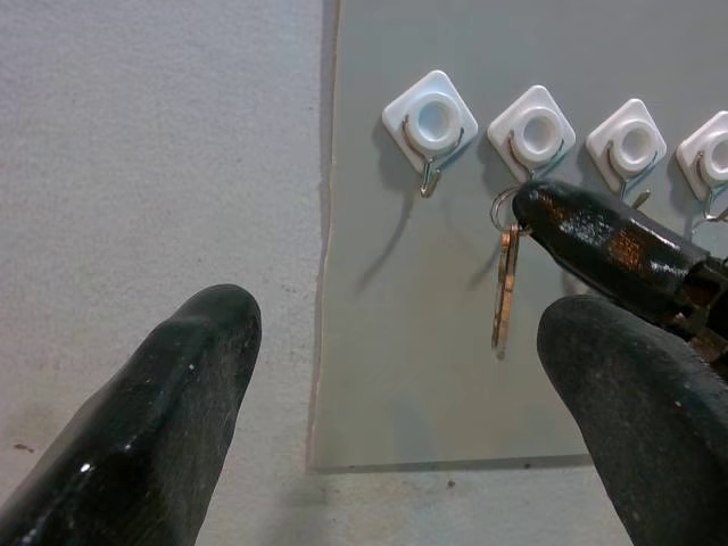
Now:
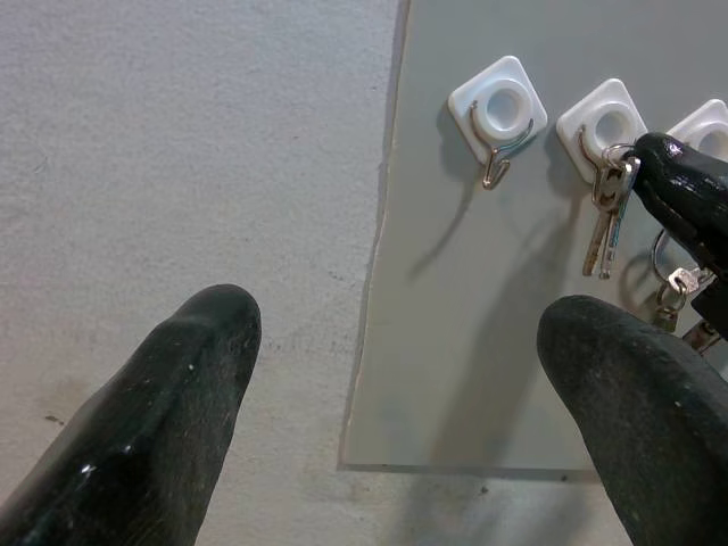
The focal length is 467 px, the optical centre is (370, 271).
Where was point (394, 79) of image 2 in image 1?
[328, 99]
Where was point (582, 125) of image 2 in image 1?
[511, 131]
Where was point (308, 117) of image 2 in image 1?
[249, 141]
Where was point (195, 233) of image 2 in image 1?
[149, 258]
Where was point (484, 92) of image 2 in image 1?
[414, 106]
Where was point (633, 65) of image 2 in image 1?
[554, 72]
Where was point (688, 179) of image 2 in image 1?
moved
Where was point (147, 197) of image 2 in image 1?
[99, 226]
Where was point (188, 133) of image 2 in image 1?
[134, 163]
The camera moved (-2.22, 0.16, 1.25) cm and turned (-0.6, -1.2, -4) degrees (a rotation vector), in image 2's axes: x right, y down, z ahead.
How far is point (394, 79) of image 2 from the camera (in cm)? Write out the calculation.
Match in image 1: (328, 99)
Lens distortion: small
With the camera's turn undone = (328, 99) rotated by (0.6, 1.2, 4) degrees = (350, 91)
Shift in x = 350 - 394 = -44 px
Pixels from centre = 350 - 370 = -20 px
Depth = (focal length * move right - pixels from centre * move ahead) / shift = (467 * (-2.22) - (-20) * 1.25) / (-44) = (-1036.74 - (-25)) / (-44) = -1011.74 / (-44) = 23.0 cm
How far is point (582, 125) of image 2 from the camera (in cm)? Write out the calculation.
Match in image 1: (511, 131)
Lens distortion: small
With the camera's turn undone = (511, 131) rotated by (0.6, 1.2, 4) degrees = (532, 135)
Shift in x = 532 - 582 = -50 px
Pixels from centre = 532 - 370 = 162 px
Depth = (focal length * move right - pixels from centre * move ahead) / shift = (467 * (-2.22) - 162 * 1.25) / (-50) = (-1036.74 - 202.5) / (-50) = -1239.24 / (-50) = 24.8 cm
